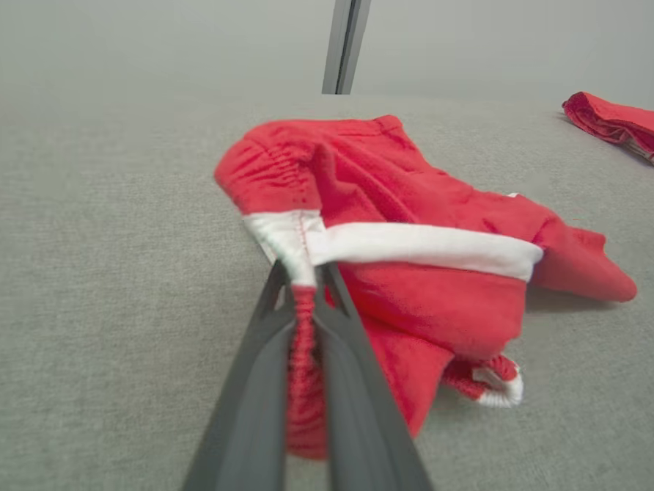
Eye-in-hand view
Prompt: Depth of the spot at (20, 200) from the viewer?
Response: 214 millimeters

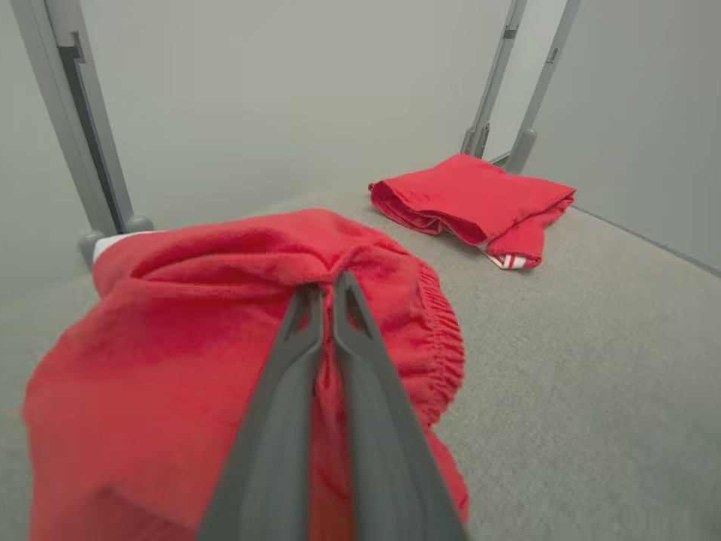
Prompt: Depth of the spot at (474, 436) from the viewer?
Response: 213 millimeters

